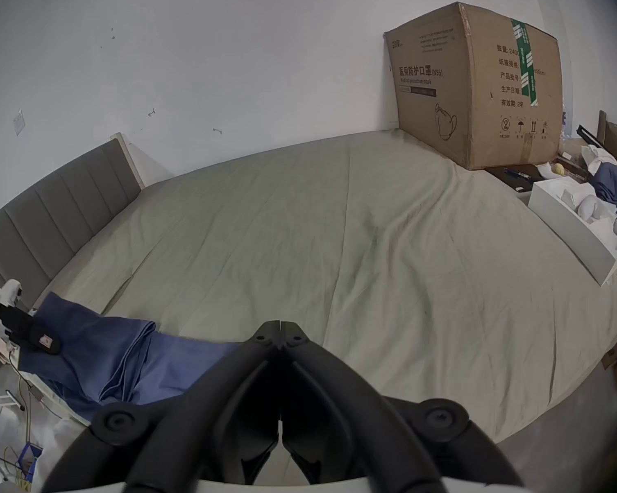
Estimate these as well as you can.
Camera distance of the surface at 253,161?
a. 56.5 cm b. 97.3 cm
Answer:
b
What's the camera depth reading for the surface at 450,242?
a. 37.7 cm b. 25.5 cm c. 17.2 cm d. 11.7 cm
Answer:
a
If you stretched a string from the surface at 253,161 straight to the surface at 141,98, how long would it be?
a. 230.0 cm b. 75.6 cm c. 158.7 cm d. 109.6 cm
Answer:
b
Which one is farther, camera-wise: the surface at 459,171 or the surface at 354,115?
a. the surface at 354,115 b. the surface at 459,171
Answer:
a
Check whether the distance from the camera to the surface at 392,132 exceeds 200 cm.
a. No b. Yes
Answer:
a
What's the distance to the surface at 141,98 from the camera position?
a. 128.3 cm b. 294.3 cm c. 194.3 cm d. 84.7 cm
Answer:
d
